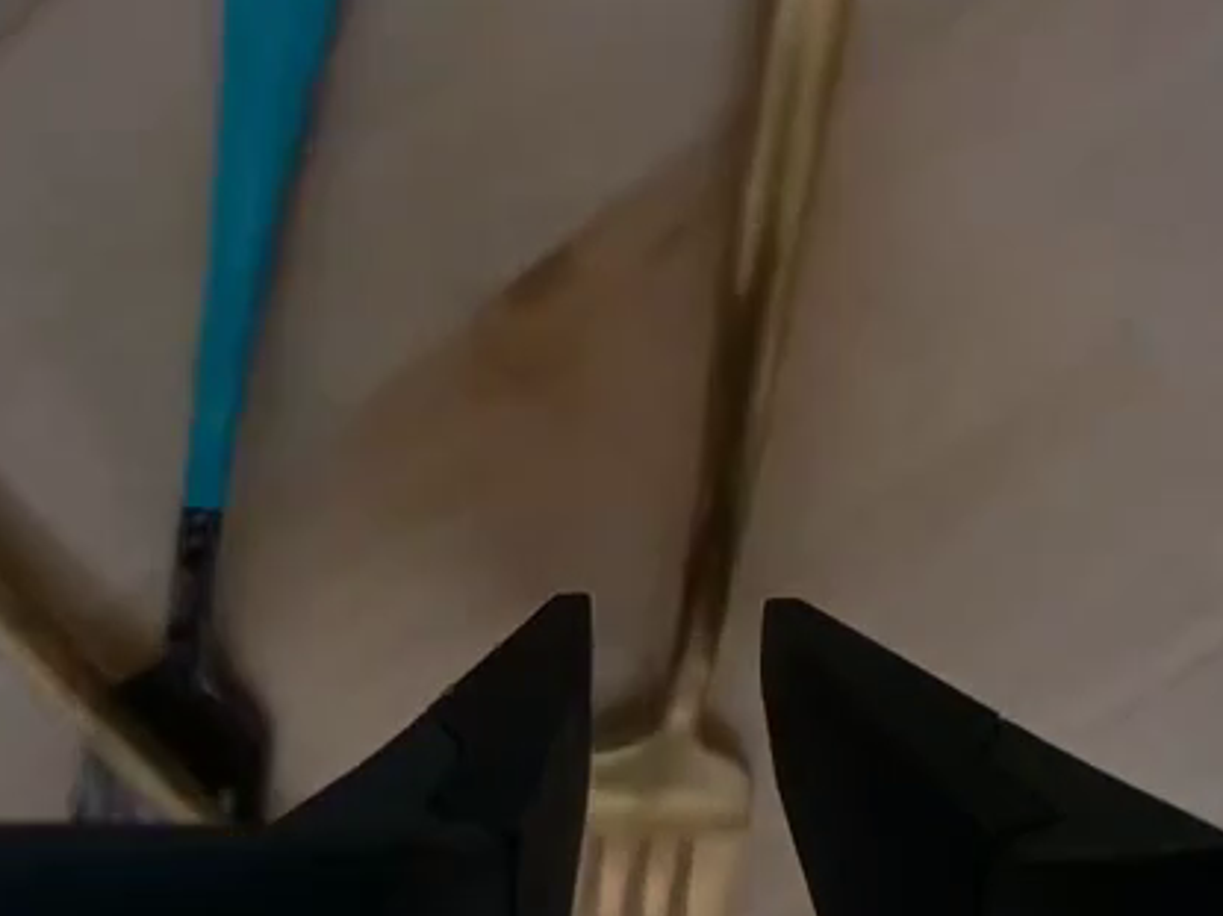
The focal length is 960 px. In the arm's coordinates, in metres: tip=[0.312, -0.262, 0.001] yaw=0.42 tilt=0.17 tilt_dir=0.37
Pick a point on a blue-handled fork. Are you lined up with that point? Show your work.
Blue-handled fork: at (243, 266)
Spot straight below the gripper: (677, 621)
Gap right in the image ≈ -0.045 m
Gap up in the image ≈ 0.044 m
Image right, in the arm's axes = (cos(yaw), sin(yaw)) = (cos(0.42), sin(0.42)) = (0.913, 0.408)
Image up, in the arm's axes = (-sin(yaw), cos(yaw)) = (-0.408, 0.913)
Move = gap right × image right + gap up × image up = -0.045 × (0.913, 0.408) + 0.044 × (-0.408, 0.913) = (-0.059, 0.022) m
Goal = tip + move = (0.312, -0.262) + (-0.059, 0.022) = (0.253, -0.240) m
Length of the move = √((-0.059)² + 0.022²) = 0.063 m
Lined up (within 0.02 m)? 0.063 ≥ 0.02, so no
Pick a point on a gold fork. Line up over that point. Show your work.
Gold fork: at (750, 325)
Spot straight below the gripper: (677, 621)
Gap right in the image ≈ 0.007 m
Gap up in the image ≈ 0.036 m
Image right, in the arm's axes = (cos(yaw), sin(yaw)) = (cos(0.42), sin(0.42)) = (0.913, 0.408)
Image up, in the arm's axes = (-sin(yaw), cos(yaw)) = (-0.408, 0.913)
Move = gap right × image right + gap up × image up = 0.007 × (0.913, 0.408) + 0.036 × (-0.408, 0.913) = (-0.008, 0.036) m
Goal = tip + move = (0.312, -0.262) + (-0.008, 0.036) = (0.304, -0.226) m
Length of the move = √((-0.008)² + 0.036²) = 0.037 m
Already lined up (within 0.02 m)? 0.037 ≥ 0.02, so no
